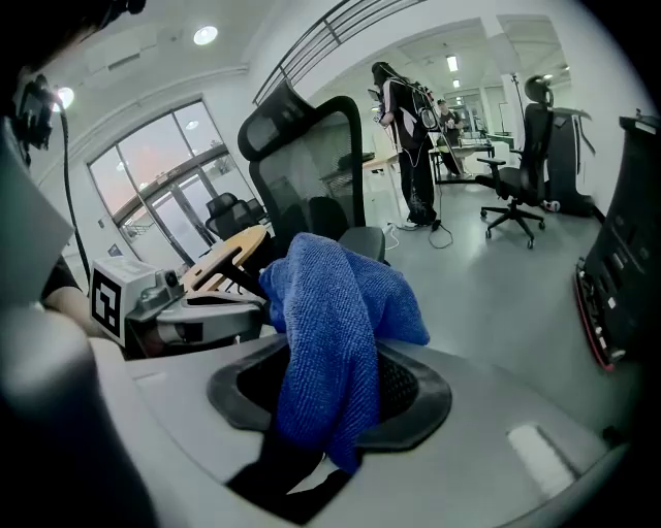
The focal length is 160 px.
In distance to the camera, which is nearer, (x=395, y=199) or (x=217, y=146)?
(x=395, y=199)

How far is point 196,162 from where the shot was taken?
2.874 metres

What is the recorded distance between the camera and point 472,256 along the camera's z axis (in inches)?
38.52

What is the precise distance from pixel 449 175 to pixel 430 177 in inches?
63.24

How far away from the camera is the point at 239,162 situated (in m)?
3.537

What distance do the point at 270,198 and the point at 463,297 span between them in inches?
48.24

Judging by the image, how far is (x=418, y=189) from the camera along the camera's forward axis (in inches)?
51.58

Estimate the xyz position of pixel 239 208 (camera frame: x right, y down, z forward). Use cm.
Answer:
(-97.0, -52.3, 148.9)

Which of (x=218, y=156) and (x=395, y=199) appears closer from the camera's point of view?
(x=395, y=199)

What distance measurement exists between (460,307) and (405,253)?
26.60 inches

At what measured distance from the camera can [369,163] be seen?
4.577 ft

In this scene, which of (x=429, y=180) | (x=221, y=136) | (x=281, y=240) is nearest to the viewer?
(x=281, y=240)

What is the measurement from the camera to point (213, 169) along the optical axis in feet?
10.604

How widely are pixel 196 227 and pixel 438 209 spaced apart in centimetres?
502.5

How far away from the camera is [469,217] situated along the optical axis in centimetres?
130.8

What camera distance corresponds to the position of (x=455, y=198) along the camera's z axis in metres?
1.666

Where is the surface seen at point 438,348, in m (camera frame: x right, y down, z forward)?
(0.594, 0.497, 0.681)

